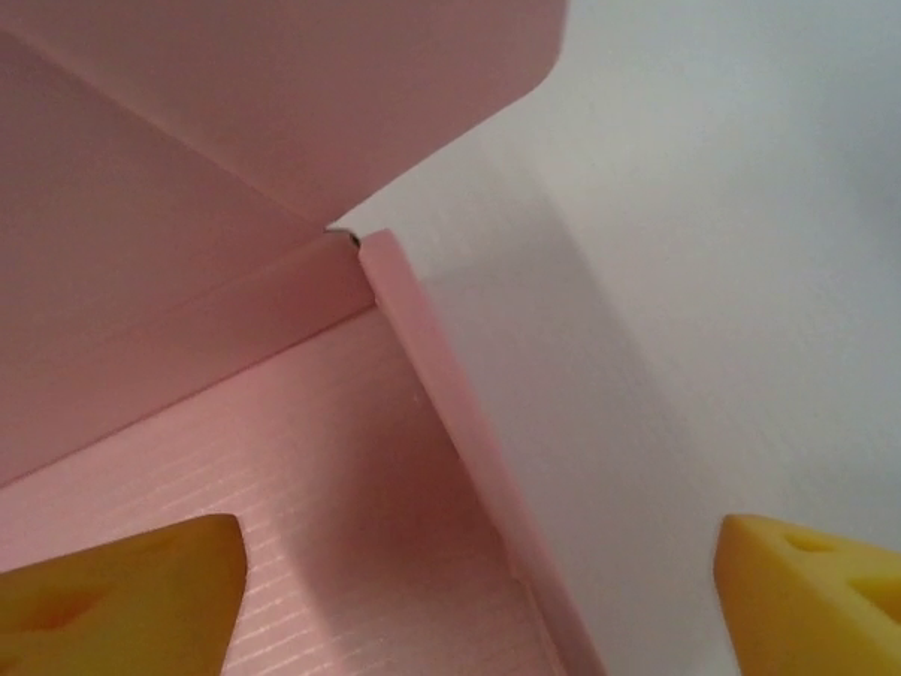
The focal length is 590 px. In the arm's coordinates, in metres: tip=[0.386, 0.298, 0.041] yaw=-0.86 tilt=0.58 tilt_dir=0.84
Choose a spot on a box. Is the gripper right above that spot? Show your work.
Box: at (214, 350)
Spot straight below the gripper: (496, 508)
Gap right in the picture ≈ -0.049 m
Gap up in the picture ≈ 0.032 m
Picture right, in the arm's axes = (cos(yaw), sin(yaw)) = (cos(-0.86), sin(-0.86)) = (0.652, -0.758)
Picture up, in the arm's axes = (-sin(yaw), cos(yaw)) = (0.758, 0.652)
Move = gap right * picture right + gap up * picture up = -0.049 * (0.652, -0.758) + 0.032 * (0.758, 0.652) = (-0.008, 0.058) m
Goal = tip + move = (0.386, 0.298) + (-0.008, 0.058) = (0.378, 0.356) m
Length of the move = sqrt((-0.008)^2 + 0.058^2) = 0.059 m
Lined up (within 0.02 m)? 0.059 >= 0.02, so no
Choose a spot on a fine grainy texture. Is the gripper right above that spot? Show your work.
Fine grainy texture: at (380, 575)
Spot straight below the gripper: (496, 508)
Gap right in the picture ≈ -0.025 m
Gap up in the picture ≈ -0.013 m
Picture right, in the arm's axes = (cos(yaw), sin(yaw)) = (cos(-0.86), sin(-0.86)) = (0.652, -0.758)
Picture up, in the arm's axes = (-sin(yaw), cos(yaw)) = (0.758, 0.652)
Move = gap right * picture right + gap up * picture up = -0.025 * (0.652, -0.758) + (-0.013) * (0.758, 0.652) = (-0.026, 0.010) m
Goal = tip + move = (0.386, 0.298) + (-0.026, 0.010) = (0.360, 0.308) m
Length of the move = sqrt((-0.026)^2 + 0.010^2) = 0.028 m
Lined up (within 0.02 m)? 0.028 >= 0.02, so no
